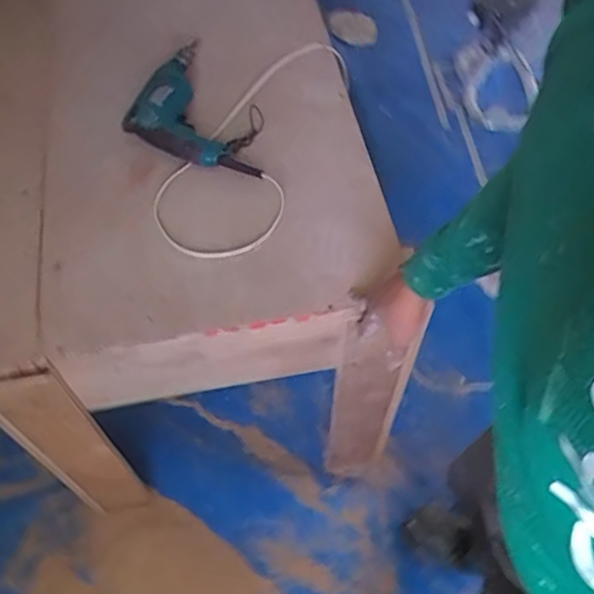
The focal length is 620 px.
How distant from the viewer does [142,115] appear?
939 millimetres

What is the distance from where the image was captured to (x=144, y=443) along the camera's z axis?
127.9cm

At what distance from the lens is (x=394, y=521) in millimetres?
1382

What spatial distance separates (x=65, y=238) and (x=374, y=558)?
922mm

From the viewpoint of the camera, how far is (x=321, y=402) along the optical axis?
4.940 ft

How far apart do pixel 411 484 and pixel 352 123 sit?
33.66 inches

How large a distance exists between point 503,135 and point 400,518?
1.281 meters

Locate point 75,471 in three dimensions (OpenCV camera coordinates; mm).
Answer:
(-414, 326, 1154)

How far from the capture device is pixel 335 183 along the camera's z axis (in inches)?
37.94

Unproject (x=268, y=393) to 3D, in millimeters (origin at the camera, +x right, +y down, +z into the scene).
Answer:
(-70, 234, 1496)

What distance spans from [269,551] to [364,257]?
2.433 feet

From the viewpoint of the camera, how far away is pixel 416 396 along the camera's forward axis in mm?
1518

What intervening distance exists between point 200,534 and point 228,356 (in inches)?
24.69

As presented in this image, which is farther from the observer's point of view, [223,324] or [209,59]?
[209,59]

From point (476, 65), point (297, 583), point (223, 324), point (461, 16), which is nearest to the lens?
point (223, 324)

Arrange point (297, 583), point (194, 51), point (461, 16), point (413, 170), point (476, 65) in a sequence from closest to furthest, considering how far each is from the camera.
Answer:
1. point (194, 51)
2. point (297, 583)
3. point (413, 170)
4. point (476, 65)
5. point (461, 16)

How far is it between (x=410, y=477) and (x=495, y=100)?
1.271 m

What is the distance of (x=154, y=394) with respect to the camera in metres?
0.974

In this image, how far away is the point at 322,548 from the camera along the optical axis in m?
1.326

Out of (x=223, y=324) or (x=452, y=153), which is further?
(x=452, y=153)

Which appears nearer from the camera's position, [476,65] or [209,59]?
[209,59]

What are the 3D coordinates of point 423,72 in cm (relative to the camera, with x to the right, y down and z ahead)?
(42.6, -75.7, 208.7)

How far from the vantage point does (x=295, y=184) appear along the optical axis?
95.4 cm
